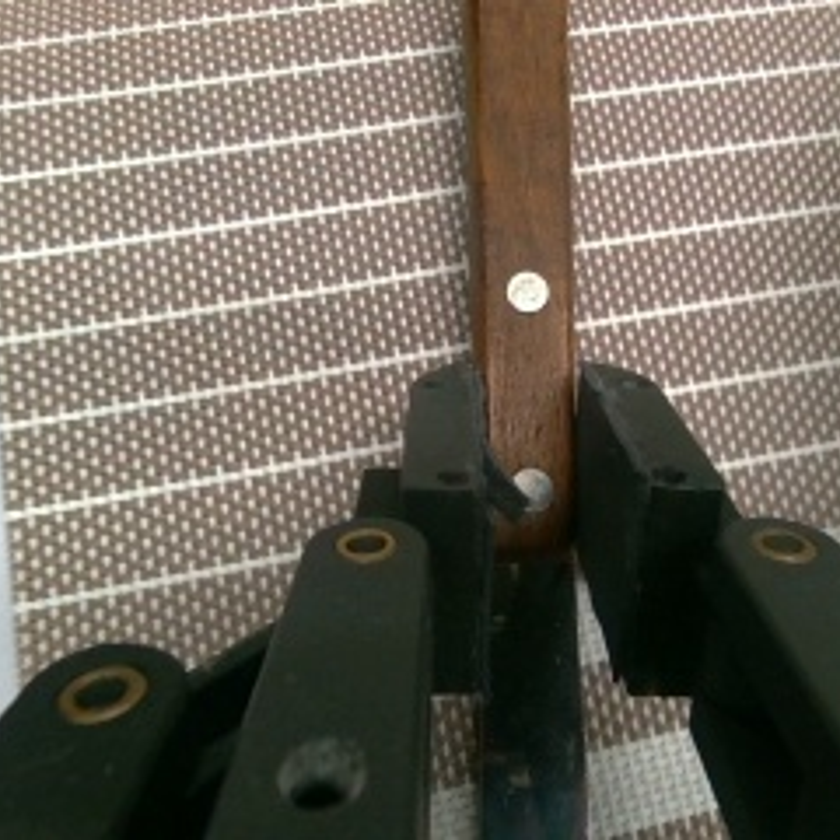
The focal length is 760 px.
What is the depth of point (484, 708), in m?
0.090
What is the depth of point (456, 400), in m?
0.089
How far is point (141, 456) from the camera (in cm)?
11.1
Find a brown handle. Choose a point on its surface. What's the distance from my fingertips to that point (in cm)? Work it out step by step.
Where the fingertips would meet: pixel (519, 434), depth: about 11.2 cm
Brown handle: pixel (519, 330), depth: about 9.8 cm
Ahead = object depth - fingertip depth = 9.8 - 11.2 = -1.4 cm
Right of the fingertips: about -0.1 cm
Down from the fingertips: about -1.4 cm
Total distance = sqrt(ahead^2 + right^2 + down^2) = sqrt((-1.4)^2 + (-0.1)^2 + (-1.4)^2) = 2.0 cm
